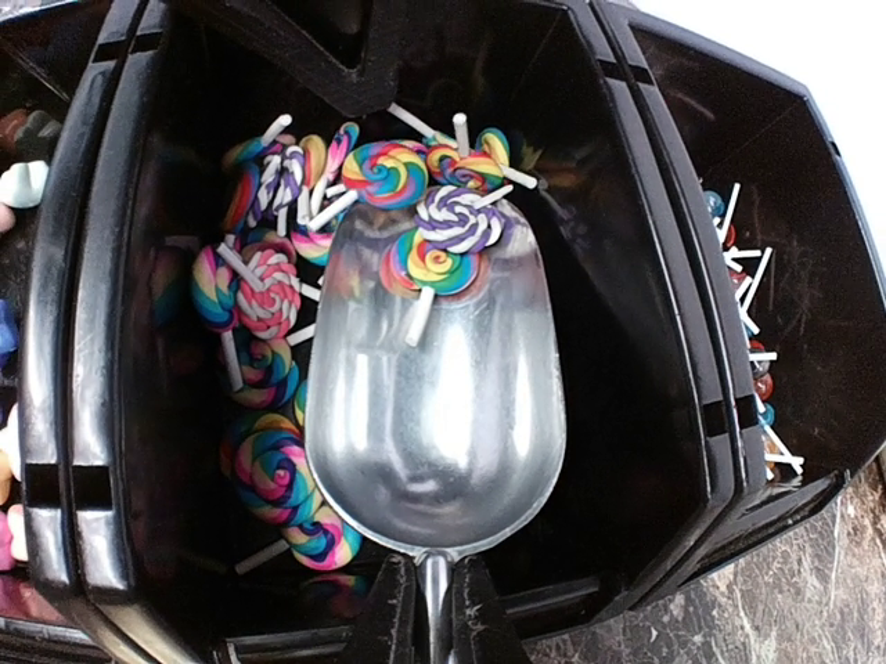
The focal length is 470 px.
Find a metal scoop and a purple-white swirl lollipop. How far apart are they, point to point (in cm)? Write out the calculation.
Metal scoop: at (435, 439), depth ≈ 10.7 cm
Purple-white swirl lollipop: at (457, 222), depth ≈ 13.6 cm
Offset across the image ≈ 5.7 cm
Depth offset = 13.6 − 10.7 = 2.9 cm
Total distance = √(offset across the image² + depth offset²) = √(5.7² + 2.9²) = 6.4 cm
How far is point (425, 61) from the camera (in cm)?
12.8
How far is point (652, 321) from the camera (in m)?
0.092
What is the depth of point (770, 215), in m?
0.167
